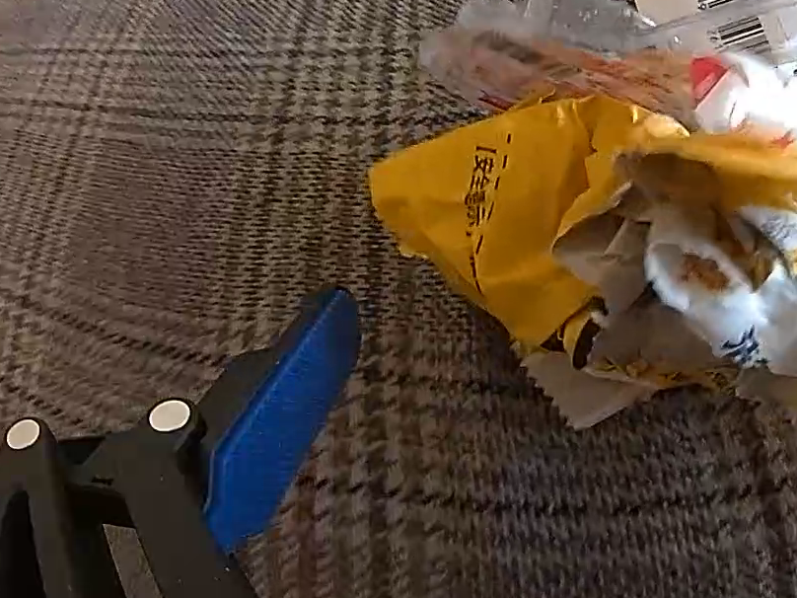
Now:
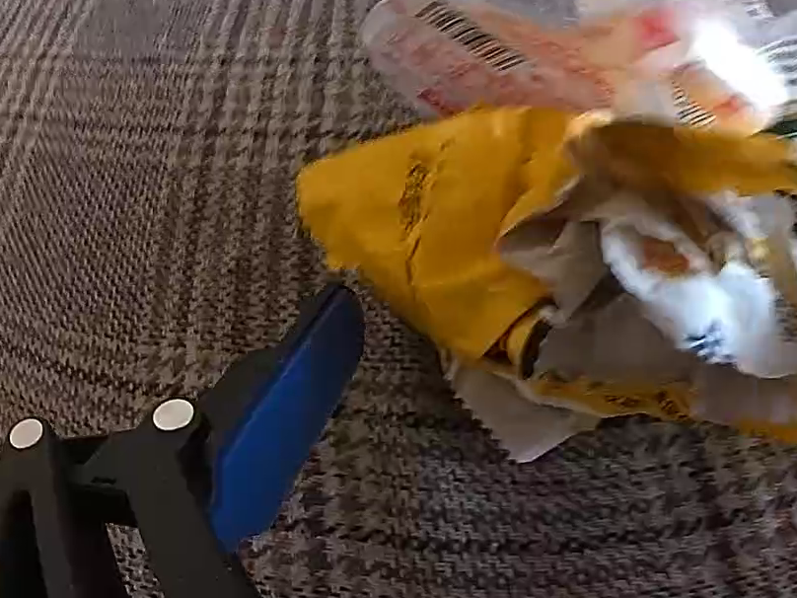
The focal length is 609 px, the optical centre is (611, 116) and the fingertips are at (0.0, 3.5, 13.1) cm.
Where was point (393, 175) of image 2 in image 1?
[458, 171]
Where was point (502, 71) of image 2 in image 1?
[559, 79]
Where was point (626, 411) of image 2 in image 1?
[679, 383]
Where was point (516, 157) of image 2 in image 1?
[579, 145]
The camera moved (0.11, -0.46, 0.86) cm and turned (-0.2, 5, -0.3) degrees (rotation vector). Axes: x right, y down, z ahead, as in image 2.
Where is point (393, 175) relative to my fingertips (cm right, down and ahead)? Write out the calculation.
Same point in image 1: (458, 171)
Lens distortion: small
Corrected for the turn = (458, 171) rotated by (0.2, -5, 0.3) degrees = (400, 169)
Parallax in x = 400 − 393 = 7 px, too small to triangulate
Estimated depth ≈ 11.1 cm
Right of the camera ≈ -4.2 cm
Down from the camera ≈ 1.1 cm
From the fingertips = (right, down, depth) − fingertips = (-4.2, 1.1, 11.1) − (0.0, 3.5, 13.1) = (-4.2, -2.4, -2.0) cm
Is that point where the fingertips would close? no
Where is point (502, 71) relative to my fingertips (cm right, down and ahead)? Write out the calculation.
Same point in image 1: (559, 79)
Lens distortion: small
Corrected for the turn = (559, 79) rotated by (0.2, -5, 0.3) degrees = (505, 76)
Parallax in y = 76 − 71 = 5 px, too small to triangulate
Estimated depth ≈ 13.1 cm
Right of the camera = (x − centre x) × depth ÷ focal length = (502 − 611) × 13.1 ÷ 609 = -2.3 cm
Down from the camera = (y − centre y) × depth ÷ focal length = (71 − 116) × 13.1 ÷ 609 = -1.0 cm
From the fingertips = (right, down, depth) − fingertips = (-2.3, -1.0, 13.1) − (0.0, 3.5, 13.1) = (-2.3, -4.5, 0.0) cm
Is that point where the fingertips would close? no
